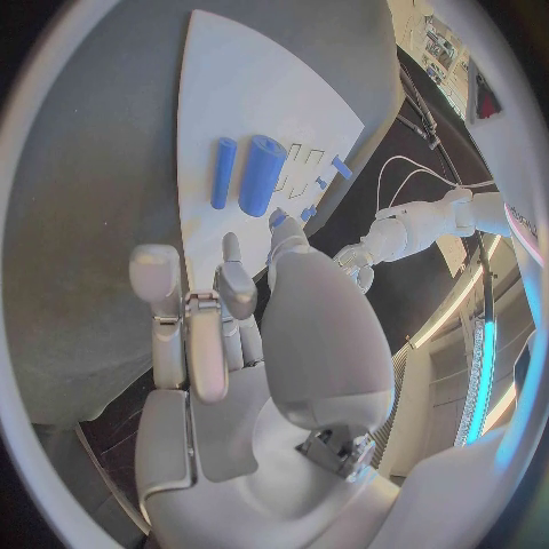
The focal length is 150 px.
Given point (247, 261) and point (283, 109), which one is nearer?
point (283, 109)

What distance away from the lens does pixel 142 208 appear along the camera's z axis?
0.287 feet

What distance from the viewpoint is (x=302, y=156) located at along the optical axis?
0.537 ft

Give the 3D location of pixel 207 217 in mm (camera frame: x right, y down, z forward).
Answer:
(-63, -46, 146)

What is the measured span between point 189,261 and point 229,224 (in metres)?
0.060

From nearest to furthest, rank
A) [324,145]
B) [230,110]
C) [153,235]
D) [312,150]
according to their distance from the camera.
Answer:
[230,110], [153,235], [312,150], [324,145]

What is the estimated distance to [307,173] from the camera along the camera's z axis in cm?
19.4

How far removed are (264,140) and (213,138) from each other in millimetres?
47

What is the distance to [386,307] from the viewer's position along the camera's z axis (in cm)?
87.5

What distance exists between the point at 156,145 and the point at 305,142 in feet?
0.562

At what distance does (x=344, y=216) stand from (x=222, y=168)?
0.799 m

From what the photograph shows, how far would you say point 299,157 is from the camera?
0.163 meters

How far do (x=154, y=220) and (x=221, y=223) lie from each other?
0.077m

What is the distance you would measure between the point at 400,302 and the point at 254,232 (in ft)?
3.639

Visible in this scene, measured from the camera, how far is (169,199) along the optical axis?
0.103 meters

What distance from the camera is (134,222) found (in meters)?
0.088

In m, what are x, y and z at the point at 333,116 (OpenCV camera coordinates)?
(0.090, -0.178, 0.162)

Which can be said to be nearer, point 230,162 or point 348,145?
point 230,162

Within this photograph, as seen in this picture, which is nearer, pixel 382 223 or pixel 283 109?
pixel 283 109

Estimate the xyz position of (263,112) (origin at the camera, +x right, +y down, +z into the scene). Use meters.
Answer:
(-0.005, -0.109, 0.103)

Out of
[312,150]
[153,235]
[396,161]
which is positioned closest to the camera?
[153,235]

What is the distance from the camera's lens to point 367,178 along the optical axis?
59.2 cm

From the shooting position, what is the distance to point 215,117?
8.1 centimetres
